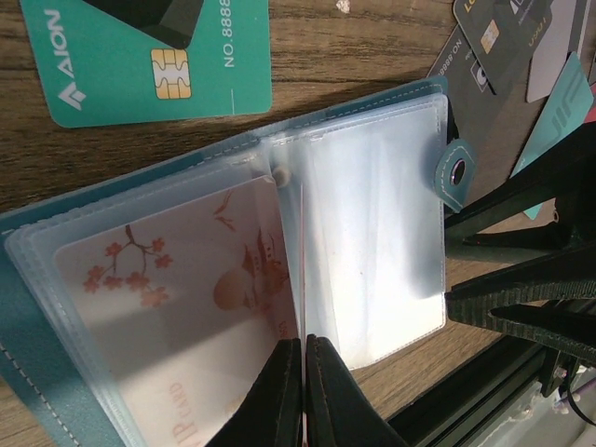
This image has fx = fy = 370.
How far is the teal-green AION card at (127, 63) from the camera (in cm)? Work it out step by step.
Actual span ≈ 5.4 cm
Edge pixels: (36, 63), (270, 63)
Apparent span = 270 - 36 = 234 px
Distance = focal length * actual span / apparent span = 370 * 5.4 / 234 = 8.5 cm
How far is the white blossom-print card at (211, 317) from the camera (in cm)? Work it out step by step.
Actual span ≈ 5.4 cm
Edge pixels: (102, 356), (290, 290)
Apparent span = sqrt((290 - 102)^2 + (356 - 290)^2) = 199 px
Distance = focal length * actual span / apparent span = 370 * 5.4 / 199 = 10.0 cm
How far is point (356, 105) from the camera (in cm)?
11.7
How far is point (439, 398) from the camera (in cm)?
25.6
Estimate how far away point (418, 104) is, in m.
0.118
